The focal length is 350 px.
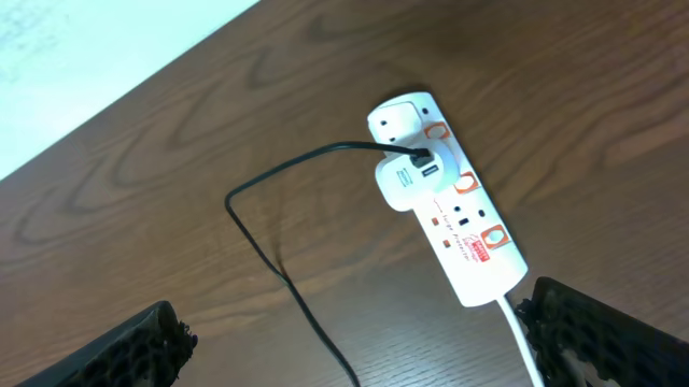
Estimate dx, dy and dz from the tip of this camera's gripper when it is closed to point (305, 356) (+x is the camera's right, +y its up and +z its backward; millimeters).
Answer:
(-39, -143, -282)

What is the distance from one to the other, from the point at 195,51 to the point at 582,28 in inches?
17.34

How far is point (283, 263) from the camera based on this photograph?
393 mm

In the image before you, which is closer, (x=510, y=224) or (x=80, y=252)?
(x=510, y=224)

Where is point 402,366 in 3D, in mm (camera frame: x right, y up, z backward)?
(60, -173, -346)

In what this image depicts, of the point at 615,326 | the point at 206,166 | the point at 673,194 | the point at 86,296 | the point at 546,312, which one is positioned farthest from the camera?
the point at 86,296

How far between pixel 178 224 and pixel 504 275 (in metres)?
0.377

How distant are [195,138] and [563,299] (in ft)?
1.462

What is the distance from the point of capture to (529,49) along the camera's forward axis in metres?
0.335

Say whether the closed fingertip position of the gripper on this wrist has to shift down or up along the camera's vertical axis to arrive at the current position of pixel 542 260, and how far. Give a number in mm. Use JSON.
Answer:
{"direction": "down", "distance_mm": 28}

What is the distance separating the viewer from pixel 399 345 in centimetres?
34.8

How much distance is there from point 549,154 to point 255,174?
30.9cm

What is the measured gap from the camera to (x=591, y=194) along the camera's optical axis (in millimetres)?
309

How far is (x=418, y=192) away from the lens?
0.988ft

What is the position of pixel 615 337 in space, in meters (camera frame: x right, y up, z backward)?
(0.053, -0.028, -0.067)

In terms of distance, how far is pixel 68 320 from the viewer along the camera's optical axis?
485 millimetres

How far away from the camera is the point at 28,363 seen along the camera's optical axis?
19.72 inches

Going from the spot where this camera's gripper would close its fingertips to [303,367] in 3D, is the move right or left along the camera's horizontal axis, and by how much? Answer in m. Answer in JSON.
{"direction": "left", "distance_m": 0.041}

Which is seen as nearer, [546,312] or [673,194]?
[546,312]

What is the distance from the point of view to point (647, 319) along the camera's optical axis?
0.951ft

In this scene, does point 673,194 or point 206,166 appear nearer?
point 673,194

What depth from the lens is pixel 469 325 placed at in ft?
1.083

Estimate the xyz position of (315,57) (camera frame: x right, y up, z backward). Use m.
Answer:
(-0.029, 0.156, -0.403)

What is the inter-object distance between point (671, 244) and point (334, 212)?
0.978 ft

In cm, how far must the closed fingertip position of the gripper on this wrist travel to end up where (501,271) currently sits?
25.1

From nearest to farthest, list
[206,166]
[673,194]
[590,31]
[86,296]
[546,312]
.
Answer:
1. [546,312]
2. [673,194]
3. [590,31]
4. [206,166]
5. [86,296]

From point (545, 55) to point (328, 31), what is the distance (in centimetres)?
22.7
